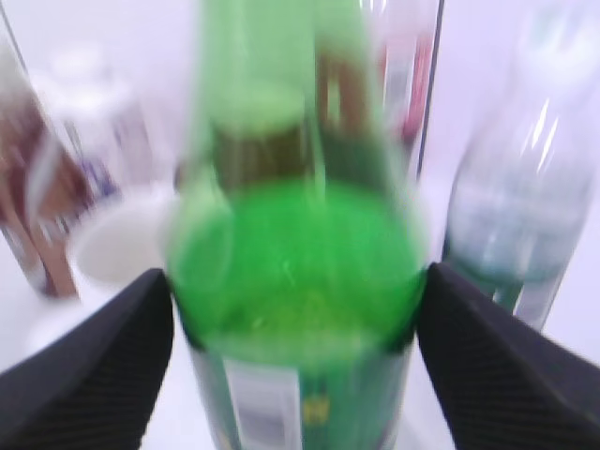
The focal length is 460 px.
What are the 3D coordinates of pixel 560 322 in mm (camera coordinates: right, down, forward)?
(97, 43, 174)

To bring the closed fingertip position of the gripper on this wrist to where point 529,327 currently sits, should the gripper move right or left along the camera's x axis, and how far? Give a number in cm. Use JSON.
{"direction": "right", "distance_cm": 4.5}

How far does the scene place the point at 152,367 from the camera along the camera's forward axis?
106mm

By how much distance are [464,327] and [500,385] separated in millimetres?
16

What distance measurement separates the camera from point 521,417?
7.2 centimetres

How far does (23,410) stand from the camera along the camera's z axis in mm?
64

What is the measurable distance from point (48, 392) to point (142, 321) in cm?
3.2

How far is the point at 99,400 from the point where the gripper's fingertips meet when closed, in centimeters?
5.3

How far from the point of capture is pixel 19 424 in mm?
60

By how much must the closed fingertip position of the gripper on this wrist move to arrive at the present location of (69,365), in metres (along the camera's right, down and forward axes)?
(-0.037, 0.001, -0.044)

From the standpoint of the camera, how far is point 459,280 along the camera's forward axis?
109 mm

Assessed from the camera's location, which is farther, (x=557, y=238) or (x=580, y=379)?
(x=557, y=238)

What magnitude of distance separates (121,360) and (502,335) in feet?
0.237

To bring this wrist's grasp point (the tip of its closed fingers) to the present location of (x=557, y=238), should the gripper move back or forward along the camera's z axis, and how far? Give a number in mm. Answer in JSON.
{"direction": "forward", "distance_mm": 61}

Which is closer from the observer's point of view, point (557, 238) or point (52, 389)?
point (52, 389)

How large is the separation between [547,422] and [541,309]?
0.421 feet

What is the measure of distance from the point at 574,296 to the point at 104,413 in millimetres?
173

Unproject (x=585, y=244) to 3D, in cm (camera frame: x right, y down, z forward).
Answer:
(12.3, 1.6, 20.1)

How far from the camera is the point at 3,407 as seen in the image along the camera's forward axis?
6.4cm

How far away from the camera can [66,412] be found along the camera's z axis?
68mm

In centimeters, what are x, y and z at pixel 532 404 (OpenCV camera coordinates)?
(3.4, 2.9, 6.9)

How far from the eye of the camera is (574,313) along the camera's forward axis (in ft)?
0.580

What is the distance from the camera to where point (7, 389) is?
0.227ft

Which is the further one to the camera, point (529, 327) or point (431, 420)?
point (431, 420)
